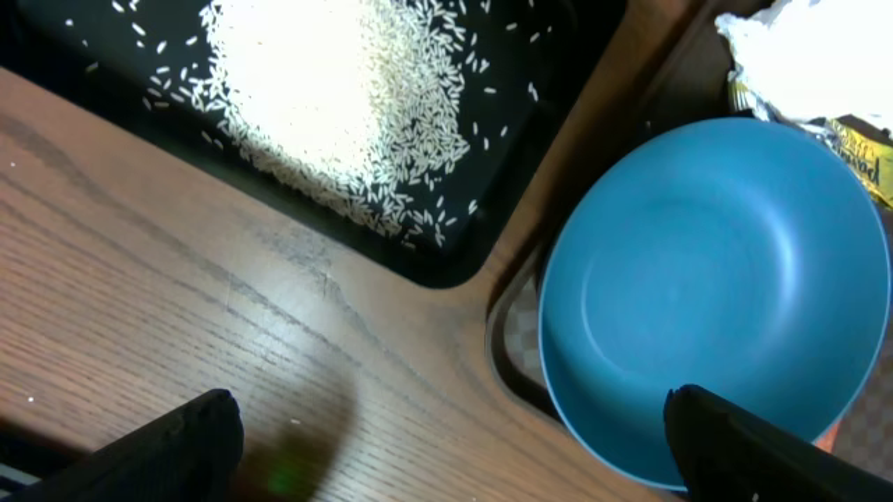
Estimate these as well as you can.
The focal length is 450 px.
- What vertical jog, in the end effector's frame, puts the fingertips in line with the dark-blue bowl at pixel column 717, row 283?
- Down by 2.8in
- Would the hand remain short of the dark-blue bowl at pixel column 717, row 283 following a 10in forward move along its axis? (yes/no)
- No
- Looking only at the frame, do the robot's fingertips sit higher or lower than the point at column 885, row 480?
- Higher
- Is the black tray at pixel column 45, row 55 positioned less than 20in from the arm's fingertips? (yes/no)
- Yes
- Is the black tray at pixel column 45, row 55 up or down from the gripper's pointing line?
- Up
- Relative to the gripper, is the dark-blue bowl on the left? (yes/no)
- No
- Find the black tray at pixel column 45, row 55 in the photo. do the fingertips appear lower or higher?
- Lower
